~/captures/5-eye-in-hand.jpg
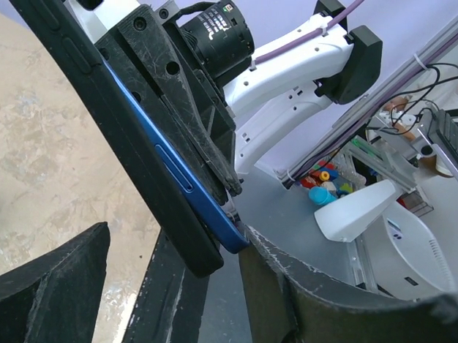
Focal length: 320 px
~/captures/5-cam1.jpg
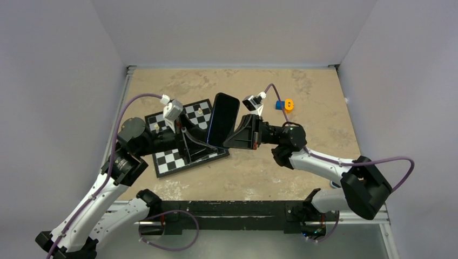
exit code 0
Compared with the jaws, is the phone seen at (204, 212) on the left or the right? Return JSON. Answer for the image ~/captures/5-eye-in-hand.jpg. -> {"answer": "right"}
